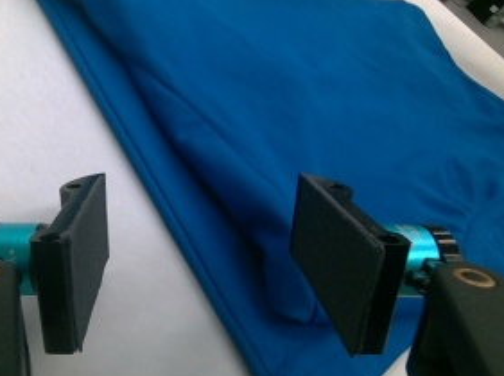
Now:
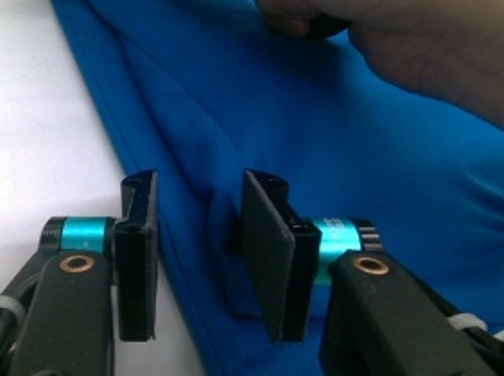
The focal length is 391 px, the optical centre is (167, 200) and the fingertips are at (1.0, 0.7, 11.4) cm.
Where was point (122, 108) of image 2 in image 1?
[139, 135]
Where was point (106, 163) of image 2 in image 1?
[134, 191]
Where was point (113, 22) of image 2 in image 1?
[120, 49]
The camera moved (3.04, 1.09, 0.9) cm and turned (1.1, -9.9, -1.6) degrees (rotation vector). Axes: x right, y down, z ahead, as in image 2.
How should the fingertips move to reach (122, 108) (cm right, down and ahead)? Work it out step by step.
In image 1: (139, 135)
Lens distortion: small
Corrected for the turn = (139, 135) rotated by (-1.1, 9.9, 1.6) degrees = (208, 143)
Shift in x = 208 − 122 = 86 px
Pixels from centre = 208 − 167 = 41 px
Depth = (focal length × move right − pixels from centre × move ahead) ÷ shift = (391 × 3.04 − 41 × 0.9) ÷ 86 = (1188.64 − 36.9) ÷ 86 = 1151.74 ÷ 86 = 13.4 cm
Right of the camera = (x − centre x) × depth ÷ focal length = (122 − 167) × 13.4 ÷ 391 = -1.5 cm
Down from the camera = (y − centre y) × depth ÷ focal length = (108 − 200) × 13.4 ÷ 391 = -3.2 cm
From the fingertips = (right, down, depth) − fingertips = (-1.5, -3.2, 13.4) − (1.0, 0.7, 11.4) = (-2.5, -3.9, 2.0) cm
Would closing now pinch that exact spot? no
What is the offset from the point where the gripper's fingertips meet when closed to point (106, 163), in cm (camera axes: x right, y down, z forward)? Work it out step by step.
In image 1: (134, 191)
Lens distortion: small
Corrected for the turn = (134, 191) rotated by (-1.1, 9.9, 1.6) degrees = (202, 199)
Shift in x = 202 − 106 = 96 px
Pixels from centre = 202 − 167 = 35 px
Depth = (focal length × move right − pixels from centre × move ahead) ÷ shift = (391 × 3.04 − 35 × 0.9) ÷ 96 = (1188.64 − 31.5) ÷ 96 = 1157.14 ÷ 96 = 12.1 cm
Right of the camera = (x − centre x) × depth ÷ focal length = (106 − 167) × 12.1 ÷ 391 = -1.9 cm
Down from the camera = (y − centre y) × depth ÷ focal length = (163 − 200) × 12.1 ÷ 391 = -1.1 cm
From the fingertips = (right, down, depth) − fingertips = (-1.9, -1.1, 12.1) − (1.0, 0.7, 11.4) = (-2.9, -1.8, 0.7) cm
Would closing now pinch that exact spot? maybe
